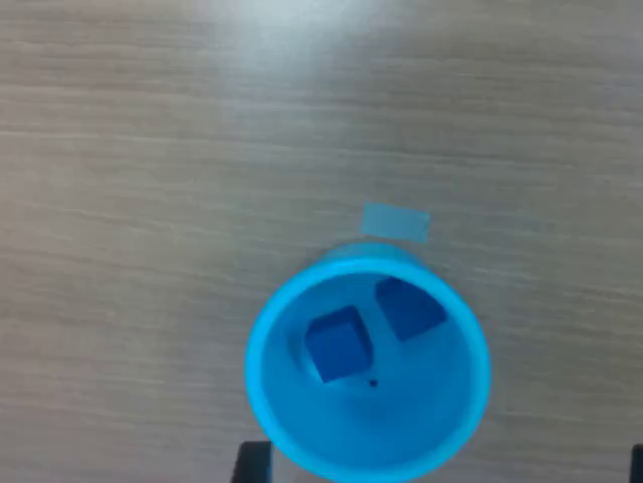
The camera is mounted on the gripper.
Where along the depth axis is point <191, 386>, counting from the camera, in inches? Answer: Approximately 13.4 in.
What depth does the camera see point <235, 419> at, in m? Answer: Approximately 0.342 m.
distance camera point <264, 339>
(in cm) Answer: Approximately 25.1 cm.
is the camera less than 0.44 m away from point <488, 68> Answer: Yes.
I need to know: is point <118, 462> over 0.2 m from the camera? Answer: Yes.
